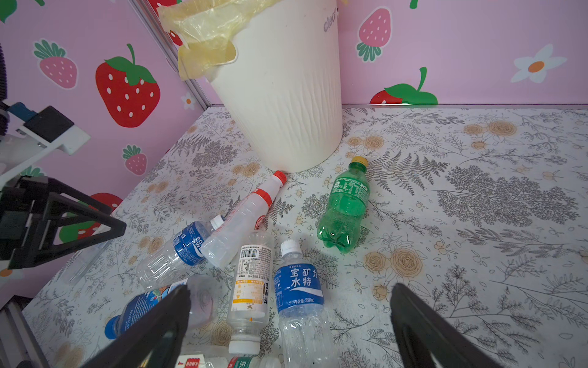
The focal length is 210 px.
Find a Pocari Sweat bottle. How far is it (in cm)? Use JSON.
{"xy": [307, 339], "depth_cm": 23.6}
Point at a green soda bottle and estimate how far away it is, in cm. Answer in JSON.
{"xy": [337, 231], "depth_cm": 29.8}
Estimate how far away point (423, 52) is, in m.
0.42
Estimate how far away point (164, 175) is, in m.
0.61
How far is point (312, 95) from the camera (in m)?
0.34
